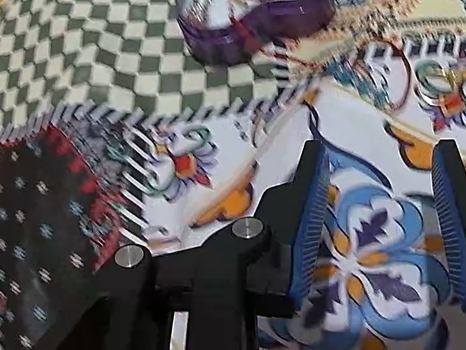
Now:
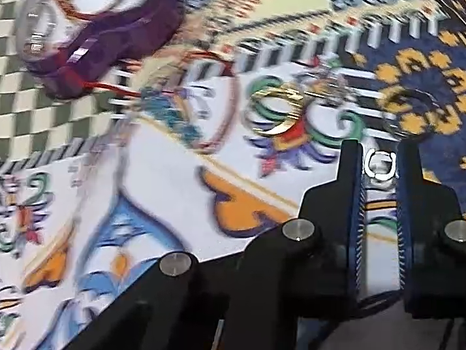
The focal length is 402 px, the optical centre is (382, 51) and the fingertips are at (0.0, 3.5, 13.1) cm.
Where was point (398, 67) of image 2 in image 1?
out of view
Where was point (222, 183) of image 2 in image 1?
[404, 134]
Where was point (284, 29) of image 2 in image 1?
[437, 28]
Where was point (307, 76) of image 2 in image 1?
[458, 64]
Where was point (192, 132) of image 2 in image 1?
[377, 96]
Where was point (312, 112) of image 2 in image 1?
[465, 89]
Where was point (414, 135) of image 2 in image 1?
out of view
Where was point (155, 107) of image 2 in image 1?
[343, 76]
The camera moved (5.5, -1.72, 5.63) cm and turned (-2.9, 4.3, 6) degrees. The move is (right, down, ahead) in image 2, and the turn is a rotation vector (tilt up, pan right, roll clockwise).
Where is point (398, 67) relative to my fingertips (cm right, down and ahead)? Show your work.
In image 1: out of view, so can't triangulate
Depth ≈ 16.8 cm
Right of the camera = (x - centre x) * depth / focal length = (398 - 382) * 16.8 / 402 = 0.7 cm
Down from the camera = (y - centre y) * depth / focal length = (67 - 51) * 16.8 / 402 = 0.7 cm
Offset = (right, down, depth) - fingertips = (0.7, 0.7, 16.8) - (0.0, 3.5, 13.1) = (0.7, -2.8, 3.7) cm
If I closed now, would that point be between the fingertips? no
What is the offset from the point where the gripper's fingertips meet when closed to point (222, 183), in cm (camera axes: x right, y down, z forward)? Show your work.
In image 1: (404, 134)
Lens distortion: too large to triangulate
Depth ≈ 12.4 cm
Right of the camera ≈ -5.4 cm
Down from the camera ≈ 4.5 cm
Offset = (right, down, depth) - fingertips = (-5.4, 4.5, 12.4) - (0.0, 3.5, 13.1) = (-5.4, 1.0, -0.7) cm
If I closed now, would that point be between the fingertips? no
